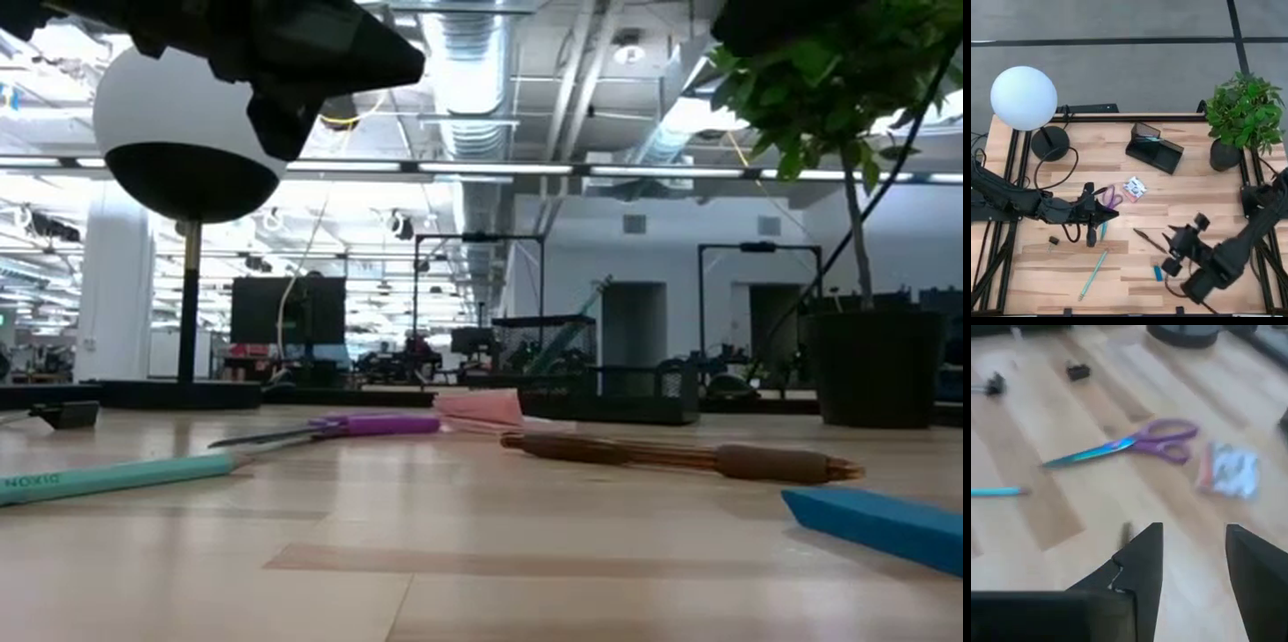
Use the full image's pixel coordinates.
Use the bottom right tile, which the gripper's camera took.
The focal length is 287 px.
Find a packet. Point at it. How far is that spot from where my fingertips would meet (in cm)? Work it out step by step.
Where the fingertips would meet: at (1196, 534), depth ≈ 10.9 cm
Packet: at (1231, 469), depth ≈ 36.7 cm
Forward = object depth − fingertip depth = 36.7 − 10.9 = 25.8 cm
Right of the fingertips ≈ 6.9 cm
Down from the fingertips ≈ -3.9 cm
Straight-line distance = √(forward² + right² + down²) = √(25.8² + 6.9² + (-3.9)²) = 27.0 cm
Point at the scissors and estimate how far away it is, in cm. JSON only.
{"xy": [1140, 444], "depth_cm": 37.0}
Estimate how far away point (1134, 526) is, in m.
0.306
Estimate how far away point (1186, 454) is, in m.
0.382
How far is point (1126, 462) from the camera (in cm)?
35.9
